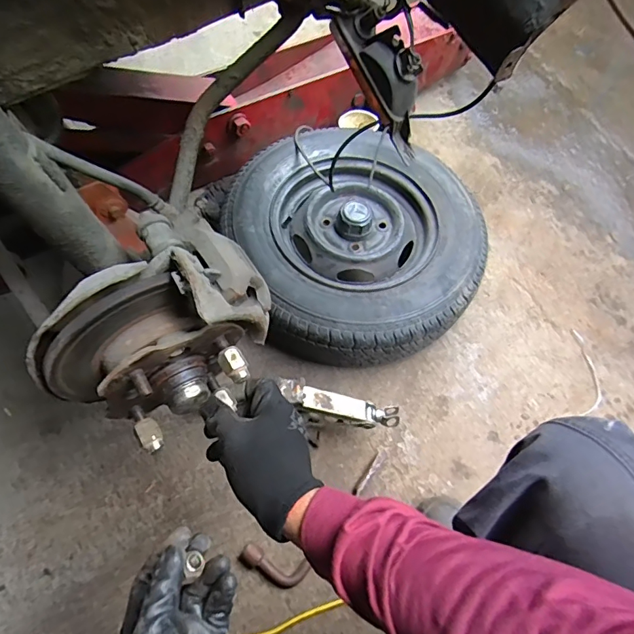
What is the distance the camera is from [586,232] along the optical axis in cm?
109.9

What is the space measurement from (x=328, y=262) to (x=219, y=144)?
1.305 ft

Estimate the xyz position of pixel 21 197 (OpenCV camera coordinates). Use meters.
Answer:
(-0.218, -0.088, 0.330)

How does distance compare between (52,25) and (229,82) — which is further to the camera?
(229,82)

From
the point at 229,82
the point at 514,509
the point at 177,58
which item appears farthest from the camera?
the point at 177,58

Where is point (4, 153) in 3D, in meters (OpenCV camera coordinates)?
(-0.212, -0.111, 0.303)

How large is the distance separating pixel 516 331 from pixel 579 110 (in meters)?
0.787

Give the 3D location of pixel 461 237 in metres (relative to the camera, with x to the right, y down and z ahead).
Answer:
(0.279, -0.154, 0.864)

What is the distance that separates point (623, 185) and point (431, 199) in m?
0.663

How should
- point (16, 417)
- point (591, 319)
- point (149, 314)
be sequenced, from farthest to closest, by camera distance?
point (591, 319)
point (16, 417)
point (149, 314)

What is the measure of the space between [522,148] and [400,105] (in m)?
0.823

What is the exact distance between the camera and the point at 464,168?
3.890 ft

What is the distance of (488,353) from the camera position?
928 millimetres

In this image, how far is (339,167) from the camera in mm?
937

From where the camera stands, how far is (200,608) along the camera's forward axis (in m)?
0.401

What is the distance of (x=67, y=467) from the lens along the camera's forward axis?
771mm

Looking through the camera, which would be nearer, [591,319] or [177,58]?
[591,319]

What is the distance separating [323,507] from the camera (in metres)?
0.371

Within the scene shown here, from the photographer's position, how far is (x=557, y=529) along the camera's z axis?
1.064 ft

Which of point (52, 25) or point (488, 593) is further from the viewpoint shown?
point (52, 25)

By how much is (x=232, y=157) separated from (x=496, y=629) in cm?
99.3

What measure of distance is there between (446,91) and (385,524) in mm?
1321

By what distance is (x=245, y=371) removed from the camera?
412 mm
